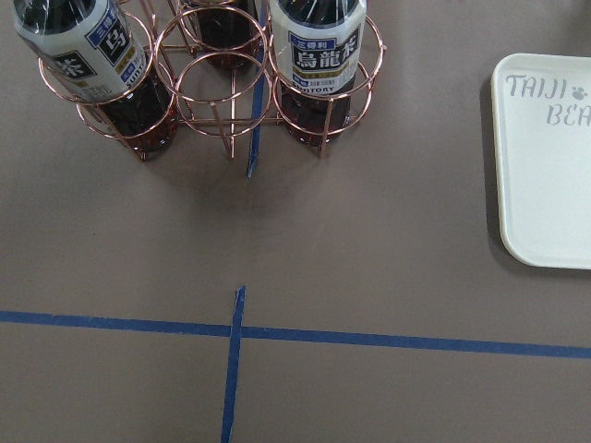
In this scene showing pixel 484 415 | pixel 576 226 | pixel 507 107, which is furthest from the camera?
pixel 507 107

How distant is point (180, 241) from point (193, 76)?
17.7 cm

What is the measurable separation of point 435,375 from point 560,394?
0.110 meters

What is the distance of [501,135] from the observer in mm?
428

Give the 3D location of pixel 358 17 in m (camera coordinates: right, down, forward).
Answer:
(0.039, -0.127, 0.264)

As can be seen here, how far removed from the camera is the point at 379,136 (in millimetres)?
434

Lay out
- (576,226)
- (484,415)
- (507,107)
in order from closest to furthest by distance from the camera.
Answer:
1. (484,415)
2. (576,226)
3. (507,107)

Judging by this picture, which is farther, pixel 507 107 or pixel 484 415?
pixel 507 107

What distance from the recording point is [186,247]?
0.406 meters

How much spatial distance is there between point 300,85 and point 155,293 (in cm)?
22.8

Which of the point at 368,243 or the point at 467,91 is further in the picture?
the point at 467,91

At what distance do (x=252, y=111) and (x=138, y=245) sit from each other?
17.6 cm

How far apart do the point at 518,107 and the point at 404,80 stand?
0.119 meters

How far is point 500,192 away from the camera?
413 mm

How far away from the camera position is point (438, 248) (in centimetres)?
40.4

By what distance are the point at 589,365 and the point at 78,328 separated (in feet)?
1.500

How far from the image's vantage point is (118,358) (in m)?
0.382

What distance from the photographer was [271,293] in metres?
0.395

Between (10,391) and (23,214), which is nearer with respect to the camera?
(10,391)

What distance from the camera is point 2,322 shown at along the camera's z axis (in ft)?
1.281

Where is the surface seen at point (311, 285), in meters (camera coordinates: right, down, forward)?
(0.015, 0.057, 0.397)

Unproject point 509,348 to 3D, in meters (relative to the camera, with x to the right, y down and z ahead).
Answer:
(0.190, 0.111, 0.382)

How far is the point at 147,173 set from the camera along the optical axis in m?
0.425
